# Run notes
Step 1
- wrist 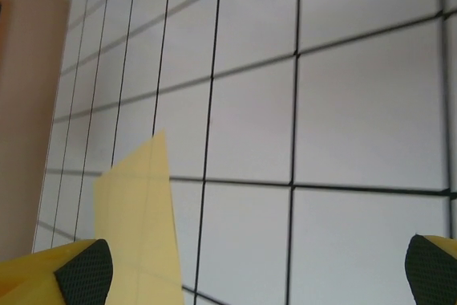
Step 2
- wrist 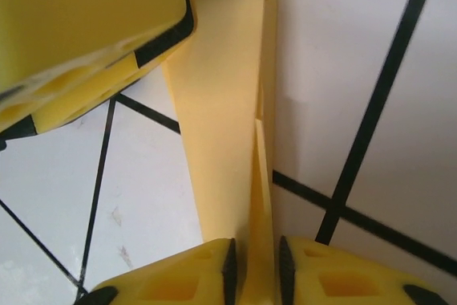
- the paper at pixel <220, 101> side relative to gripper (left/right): left
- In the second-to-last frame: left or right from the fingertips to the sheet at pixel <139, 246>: left
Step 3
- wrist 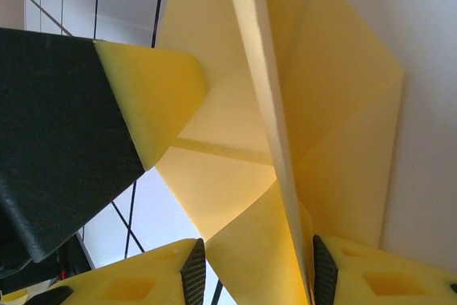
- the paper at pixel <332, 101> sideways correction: right: 23 mm
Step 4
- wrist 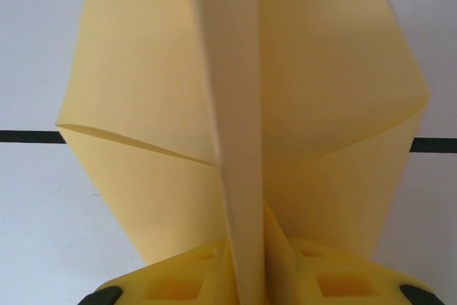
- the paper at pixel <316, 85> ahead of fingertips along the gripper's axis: 15 mm
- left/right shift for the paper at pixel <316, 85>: right: 15 mm
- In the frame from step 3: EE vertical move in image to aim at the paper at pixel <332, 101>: up
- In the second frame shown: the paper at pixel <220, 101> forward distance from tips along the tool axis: 25 mm
